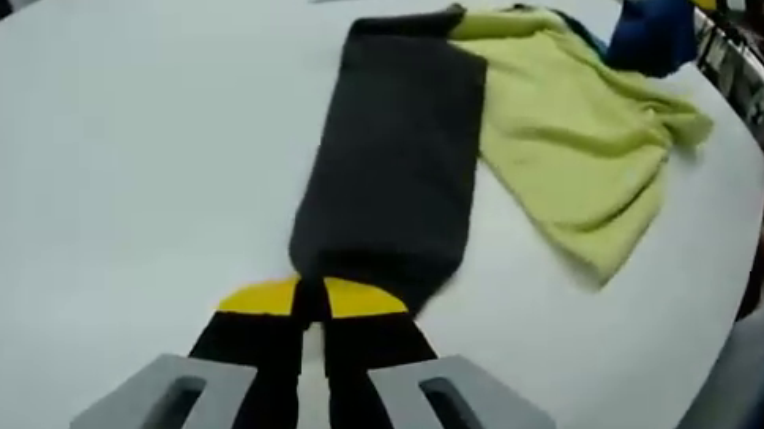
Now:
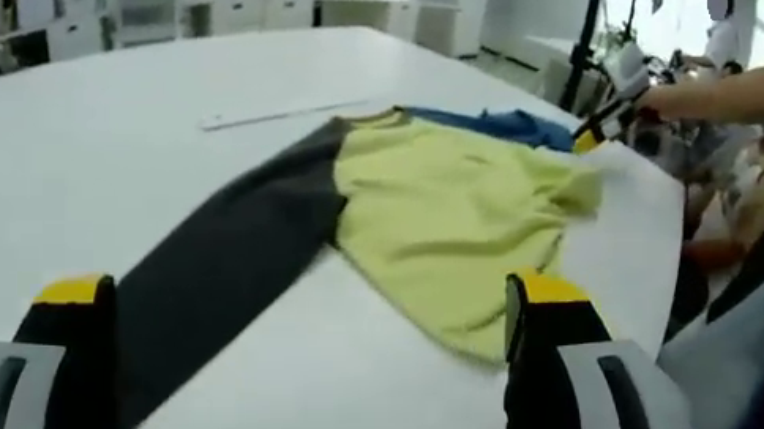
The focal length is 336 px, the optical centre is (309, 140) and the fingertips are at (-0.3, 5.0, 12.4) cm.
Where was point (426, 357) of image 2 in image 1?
[537, 251]
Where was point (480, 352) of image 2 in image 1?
[587, 256]
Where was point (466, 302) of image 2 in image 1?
[575, 198]
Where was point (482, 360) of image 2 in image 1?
[586, 266]
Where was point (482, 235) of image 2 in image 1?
[594, 132]
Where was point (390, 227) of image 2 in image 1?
[510, 108]
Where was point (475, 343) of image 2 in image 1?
[582, 245]
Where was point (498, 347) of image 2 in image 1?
[602, 255]
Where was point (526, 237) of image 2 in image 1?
[634, 148]
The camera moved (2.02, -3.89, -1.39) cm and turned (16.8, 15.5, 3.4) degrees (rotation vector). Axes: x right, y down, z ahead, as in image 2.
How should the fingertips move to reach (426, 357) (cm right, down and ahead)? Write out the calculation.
Same point in image 1: (537, 251)
Lens distortion: too large to triangulate
Depth by eye ≈ 18.7 cm
Right of the camera ≈ 8.2 cm
Down from the camera ≈ 15.1 cm
Offset = (right, down, depth) - fingertips = (8.2, 15.1, 18.7) - (-0.3, 5.0, 12.4) = (8.5, 10.1, 6.3) cm
Would the fingertips close on that exact spot? no
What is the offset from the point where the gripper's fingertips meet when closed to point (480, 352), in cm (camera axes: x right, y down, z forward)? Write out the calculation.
Same point in image 1: (587, 256)
Lens distortion: too large to triangulate
Depth by eye ≈ 18.0 cm
Right of the camera ≈ 12.2 cm
Down from the camera ≈ 15.1 cm
Offset = (right, down, depth) - fingertips = (12.2, 15.1, 18.0) - (-0.3, 5.0, 12.4) = (12.5, 10.1, 5.6) cm
Would the fingertips close on that exact spot? no
